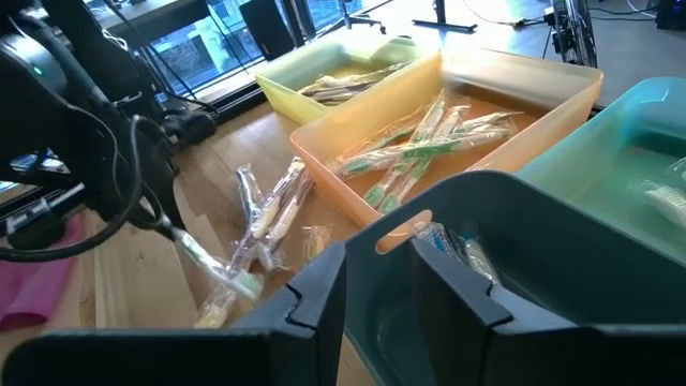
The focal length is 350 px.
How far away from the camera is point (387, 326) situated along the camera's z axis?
9.45 inches

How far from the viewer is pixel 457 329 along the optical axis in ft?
0.229

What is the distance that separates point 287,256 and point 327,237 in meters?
0.041

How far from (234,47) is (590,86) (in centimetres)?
353.2

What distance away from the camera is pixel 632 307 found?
184 millimetres

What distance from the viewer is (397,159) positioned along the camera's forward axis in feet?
1.148

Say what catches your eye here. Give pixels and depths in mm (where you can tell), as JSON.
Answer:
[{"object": "wrapped brush", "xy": [452, 251]}, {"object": "dark bin", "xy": [557, 267], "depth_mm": 216}]

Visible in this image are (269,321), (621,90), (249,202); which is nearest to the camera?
(269,321)

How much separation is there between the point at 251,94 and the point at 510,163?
0.487 metres

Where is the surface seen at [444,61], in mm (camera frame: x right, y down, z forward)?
(116, -161, 427)

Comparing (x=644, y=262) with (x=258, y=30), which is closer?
(x=644, y=262)

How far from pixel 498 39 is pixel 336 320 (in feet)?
9.807

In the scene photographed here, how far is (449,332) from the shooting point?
7.4cm

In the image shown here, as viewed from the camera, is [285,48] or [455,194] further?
[285,48]

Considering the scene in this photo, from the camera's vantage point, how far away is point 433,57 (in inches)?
16.38

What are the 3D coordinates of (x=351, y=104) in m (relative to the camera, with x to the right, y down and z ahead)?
(0.001, -0.096, 0.380)

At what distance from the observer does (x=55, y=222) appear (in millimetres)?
266

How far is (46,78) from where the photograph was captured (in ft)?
0.670
